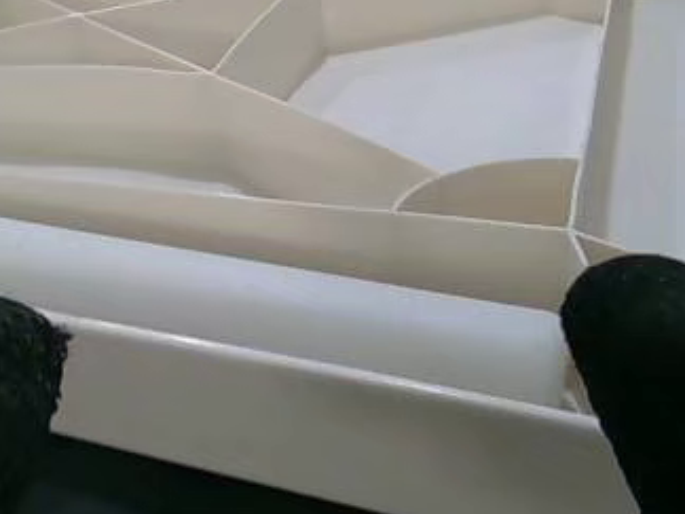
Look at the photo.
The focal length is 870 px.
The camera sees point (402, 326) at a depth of 14.1 cm.
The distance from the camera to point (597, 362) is 9.6 cm.
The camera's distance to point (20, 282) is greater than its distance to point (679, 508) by 8.0 cm.
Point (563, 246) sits 15.7 cm from the camera.
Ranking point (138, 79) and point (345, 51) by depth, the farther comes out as point (345, 51).
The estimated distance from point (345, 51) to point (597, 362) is 23.3 cm.
